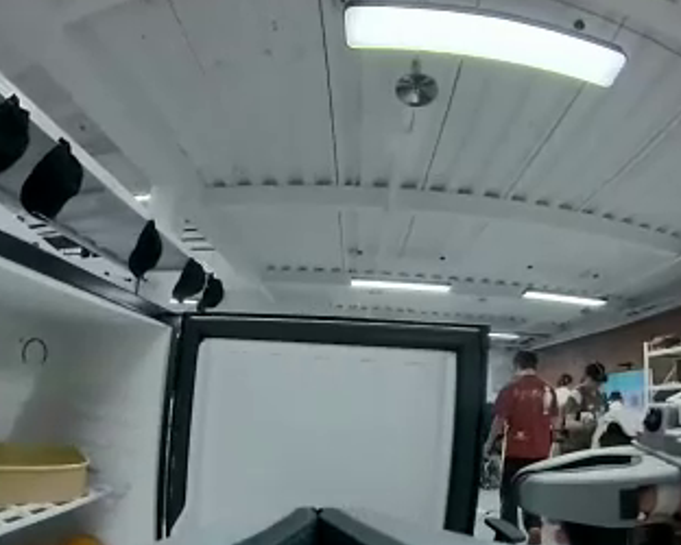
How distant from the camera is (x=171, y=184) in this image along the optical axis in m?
2.581

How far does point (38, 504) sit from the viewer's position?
0.217m

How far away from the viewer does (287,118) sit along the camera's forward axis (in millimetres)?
2324

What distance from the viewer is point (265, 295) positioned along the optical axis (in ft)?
16.038

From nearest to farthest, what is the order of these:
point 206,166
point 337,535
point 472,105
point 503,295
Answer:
point 337,535 < point 472,105 < point 206,166 < point 503,295

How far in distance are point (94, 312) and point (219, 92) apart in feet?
7.189

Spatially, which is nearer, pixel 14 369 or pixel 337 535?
pixel 337 535

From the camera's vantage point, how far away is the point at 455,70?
185.9 cm

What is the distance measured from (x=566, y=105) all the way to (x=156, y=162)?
290.2cm

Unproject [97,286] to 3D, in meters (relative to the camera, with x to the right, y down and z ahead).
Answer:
(-0.260, 0.004, 0.305)

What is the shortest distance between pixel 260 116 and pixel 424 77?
1.242m

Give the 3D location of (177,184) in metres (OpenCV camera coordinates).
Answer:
(-1.362, -0.802, 2.672)

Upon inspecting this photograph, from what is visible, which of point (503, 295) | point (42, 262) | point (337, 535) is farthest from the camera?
point (503, 295)

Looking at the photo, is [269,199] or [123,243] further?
[269,199]

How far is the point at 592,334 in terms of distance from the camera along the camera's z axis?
15.064 feet

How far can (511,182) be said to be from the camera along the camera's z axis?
282.4cm

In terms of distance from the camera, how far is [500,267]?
171.63 inches

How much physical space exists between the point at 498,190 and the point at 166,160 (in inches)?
112.58

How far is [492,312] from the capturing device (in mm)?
4844

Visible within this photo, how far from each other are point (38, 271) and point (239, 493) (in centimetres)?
34.9

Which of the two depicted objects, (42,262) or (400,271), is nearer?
(42,262)

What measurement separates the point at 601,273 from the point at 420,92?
4.184m

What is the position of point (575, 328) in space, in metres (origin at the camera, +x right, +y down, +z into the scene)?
(3.724, 0.715, 4.623)
